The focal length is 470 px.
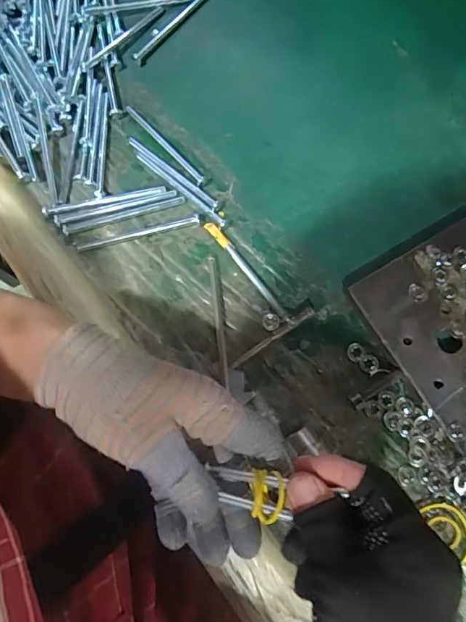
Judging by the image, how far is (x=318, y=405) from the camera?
0.35m

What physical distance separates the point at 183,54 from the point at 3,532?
0.40 metres

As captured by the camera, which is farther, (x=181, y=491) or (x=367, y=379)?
(x=367, y=379)

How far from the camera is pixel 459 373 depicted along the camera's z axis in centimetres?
34.3

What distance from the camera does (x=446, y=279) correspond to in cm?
35.9

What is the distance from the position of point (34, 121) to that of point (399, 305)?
345mm

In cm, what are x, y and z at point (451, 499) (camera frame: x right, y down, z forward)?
(15.2, 13.0, 33.1)

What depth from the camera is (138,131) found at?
0.41 m

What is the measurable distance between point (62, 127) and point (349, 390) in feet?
1.07

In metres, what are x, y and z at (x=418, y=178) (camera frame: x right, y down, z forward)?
(0.155, -0.111, 0.397)

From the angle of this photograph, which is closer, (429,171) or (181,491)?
(181,491)

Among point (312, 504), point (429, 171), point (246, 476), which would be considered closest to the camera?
point (312, 504)

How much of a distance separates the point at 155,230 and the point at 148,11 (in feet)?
0.71

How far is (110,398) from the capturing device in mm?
241

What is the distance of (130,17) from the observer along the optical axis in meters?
0.44

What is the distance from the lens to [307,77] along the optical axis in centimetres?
42.7

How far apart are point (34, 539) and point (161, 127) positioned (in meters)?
0.33

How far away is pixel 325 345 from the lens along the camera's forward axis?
0.36m

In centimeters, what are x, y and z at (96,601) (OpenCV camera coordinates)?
(-9.3, 19.7, 32.2)

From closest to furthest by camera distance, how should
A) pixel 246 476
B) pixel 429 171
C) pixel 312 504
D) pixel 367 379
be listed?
pixel 312 504 → pixel 246 476 → pixel 367 379 → pixel 429 171

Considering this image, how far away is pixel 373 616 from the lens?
21.2 centimetres

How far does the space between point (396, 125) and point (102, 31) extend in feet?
0.94
